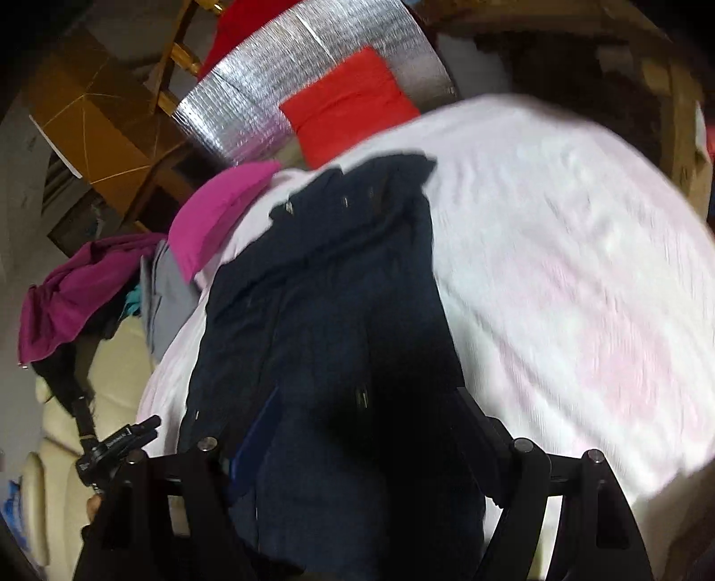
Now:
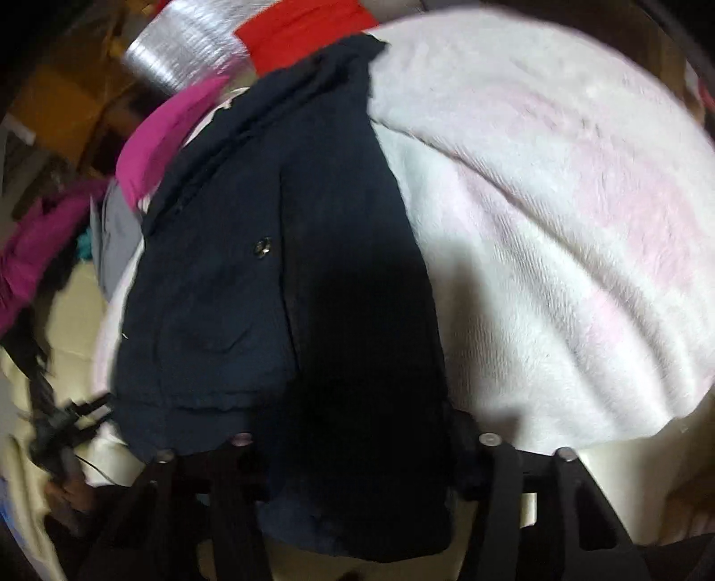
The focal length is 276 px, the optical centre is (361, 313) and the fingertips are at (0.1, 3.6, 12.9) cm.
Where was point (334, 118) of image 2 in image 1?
[405, 272]
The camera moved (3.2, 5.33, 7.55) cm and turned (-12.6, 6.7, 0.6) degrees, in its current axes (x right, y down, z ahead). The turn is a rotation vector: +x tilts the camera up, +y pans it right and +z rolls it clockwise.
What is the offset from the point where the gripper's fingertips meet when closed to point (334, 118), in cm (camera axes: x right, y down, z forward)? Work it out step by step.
In image 1: (405, 272)
Lens distortion: too large to triangulate
Depth by eye ≈ 17.4 cm
Right of the camera ≈ -2.1 cm
Down from the camera ≈ -15.2 cm
From the fingertips = (right, down, depth) - fingertips = (-2.1, -15.2, 17.4) - (0.1, 3.6, 12.9) = (-2.2, -18.8, 4.5) cm
Between the fingers? no
